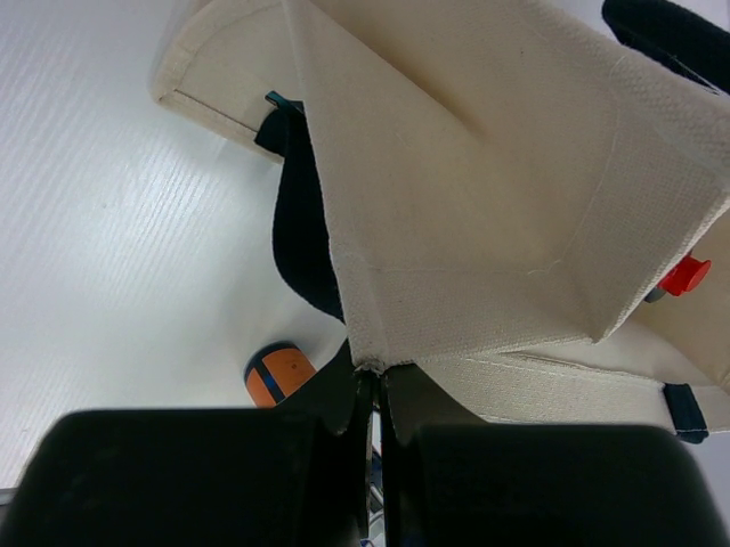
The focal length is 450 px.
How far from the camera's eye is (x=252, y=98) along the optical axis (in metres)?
0.243

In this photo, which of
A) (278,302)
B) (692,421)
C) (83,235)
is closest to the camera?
(83,235)

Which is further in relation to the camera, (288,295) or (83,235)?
(288,295)

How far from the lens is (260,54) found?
0.756 ft

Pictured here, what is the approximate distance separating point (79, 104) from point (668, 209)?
0.825ft

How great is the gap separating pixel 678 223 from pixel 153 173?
0.247m

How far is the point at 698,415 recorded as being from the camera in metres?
0.272

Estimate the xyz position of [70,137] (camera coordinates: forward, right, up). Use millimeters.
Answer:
(217, -148, 67)

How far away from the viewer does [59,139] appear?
215 millimetres

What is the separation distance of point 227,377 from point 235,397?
2.7cm

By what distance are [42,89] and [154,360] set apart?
0.184 m

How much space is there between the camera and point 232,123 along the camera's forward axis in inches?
9.71

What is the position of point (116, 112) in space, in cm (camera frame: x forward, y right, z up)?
(22.2, -12.8, 8.2)

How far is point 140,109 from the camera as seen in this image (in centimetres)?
22.7

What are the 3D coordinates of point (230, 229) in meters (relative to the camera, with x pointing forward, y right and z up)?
(0.293, -0.092, 0.029)

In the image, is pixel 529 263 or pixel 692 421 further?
pixel 692 421

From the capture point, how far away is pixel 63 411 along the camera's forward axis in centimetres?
29.4

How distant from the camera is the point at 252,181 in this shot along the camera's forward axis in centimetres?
28.3

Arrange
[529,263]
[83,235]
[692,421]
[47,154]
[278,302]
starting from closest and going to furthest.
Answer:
1. [529,263]
2. [47,154]
3. [83,235]
4. [692,421]
5. [278,302]

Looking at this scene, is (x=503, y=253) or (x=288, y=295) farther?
(x=288, y=295)

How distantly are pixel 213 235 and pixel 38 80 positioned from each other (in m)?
0.119

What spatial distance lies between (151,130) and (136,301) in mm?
110

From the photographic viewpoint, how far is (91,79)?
209 mm
